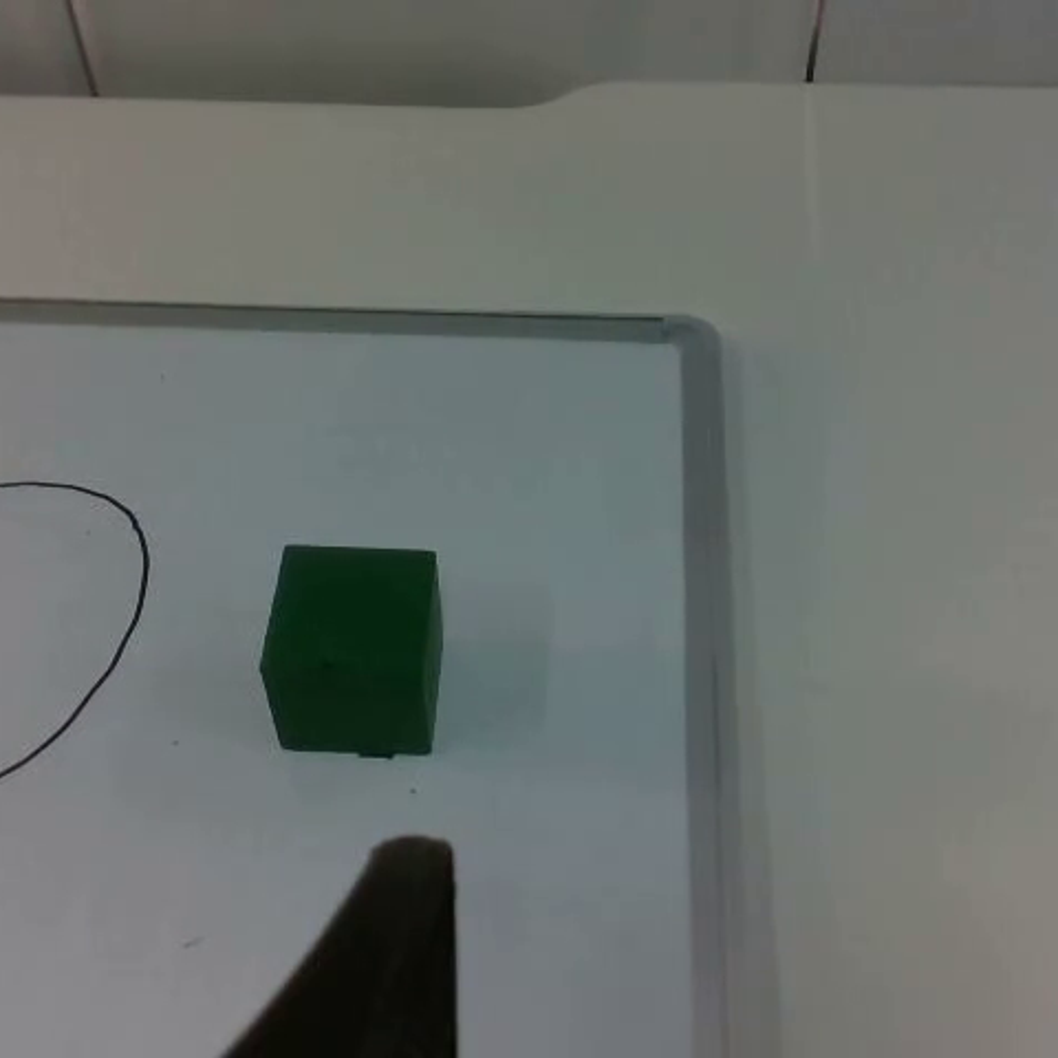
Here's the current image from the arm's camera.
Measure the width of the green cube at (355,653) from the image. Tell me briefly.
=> Something like 57 millimetres.
